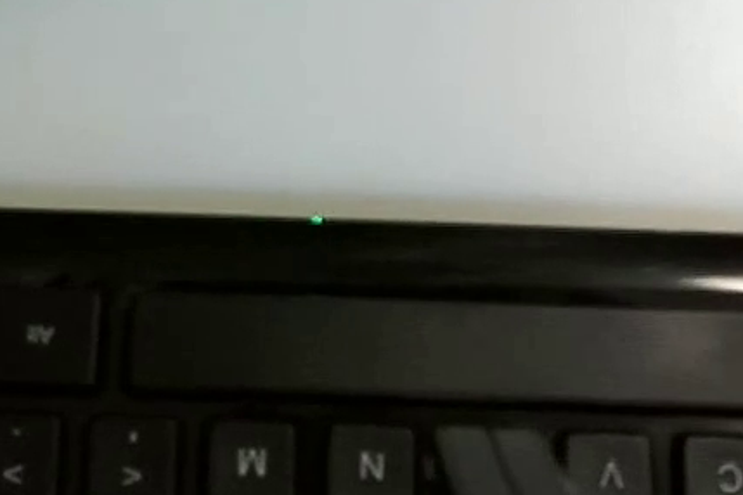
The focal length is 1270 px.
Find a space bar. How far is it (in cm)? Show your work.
Location: (473, 348)
Edge pixels: (469, 401), (472, 301)
Size in the image = √((472 - 469)² + (401 - 301)²) = 100 px
Real size ≈ 1.7 cm
Distance = focal length × real size / size in the image = 1270 × 1.7 / 100 = 21.6 cm
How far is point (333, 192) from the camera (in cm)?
23.1
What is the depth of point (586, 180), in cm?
23.1
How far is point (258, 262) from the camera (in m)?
0.21
